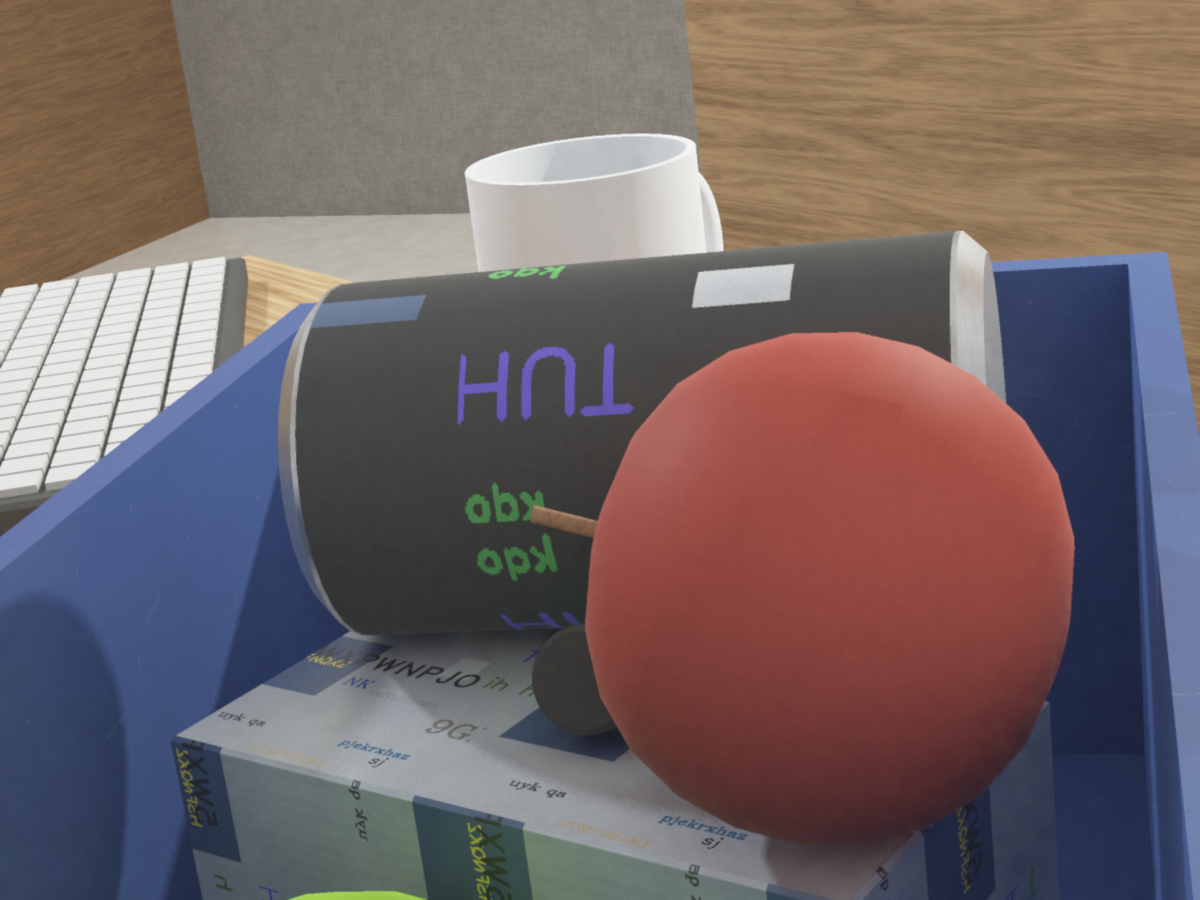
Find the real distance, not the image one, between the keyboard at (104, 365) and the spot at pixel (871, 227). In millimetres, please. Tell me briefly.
Best guess: 505 mm.

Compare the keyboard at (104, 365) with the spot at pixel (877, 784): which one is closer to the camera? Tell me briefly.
Should be the spot at pixel (877, 784).

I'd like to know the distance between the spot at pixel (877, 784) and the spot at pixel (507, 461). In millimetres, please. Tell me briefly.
Roughly 102 mm.

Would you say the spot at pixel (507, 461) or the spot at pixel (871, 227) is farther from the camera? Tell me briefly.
The farther one is the spot at pixel (871, 227).

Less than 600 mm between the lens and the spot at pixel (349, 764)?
yes

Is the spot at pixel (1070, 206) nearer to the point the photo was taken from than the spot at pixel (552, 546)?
no

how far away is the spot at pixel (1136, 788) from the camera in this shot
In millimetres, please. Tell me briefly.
Depth: 455 mm.

